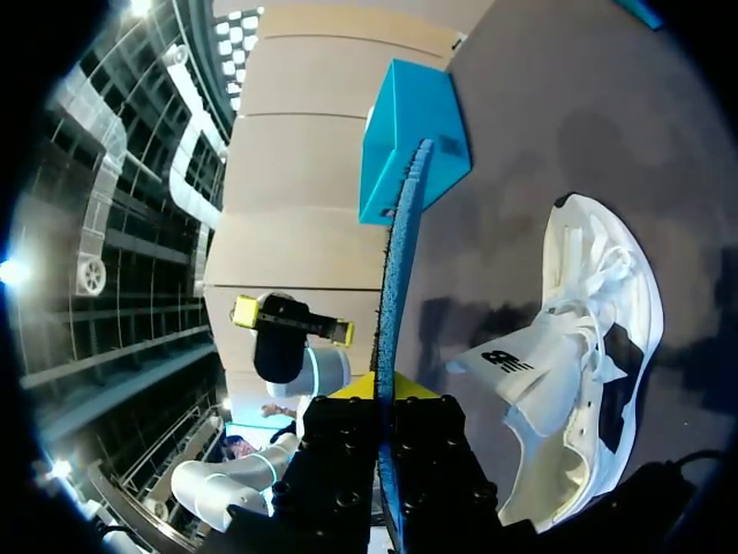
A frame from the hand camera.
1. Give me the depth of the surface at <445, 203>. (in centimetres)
~47.2 centimetres
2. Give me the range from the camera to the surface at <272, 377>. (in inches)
~10.7 inches
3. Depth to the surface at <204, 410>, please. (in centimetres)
~492.0 centimetres
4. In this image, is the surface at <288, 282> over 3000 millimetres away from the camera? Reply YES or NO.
NO
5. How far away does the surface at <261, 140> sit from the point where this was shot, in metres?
~1.482 metres
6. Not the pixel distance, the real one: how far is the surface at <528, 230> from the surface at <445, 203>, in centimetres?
~23.9 centimetres
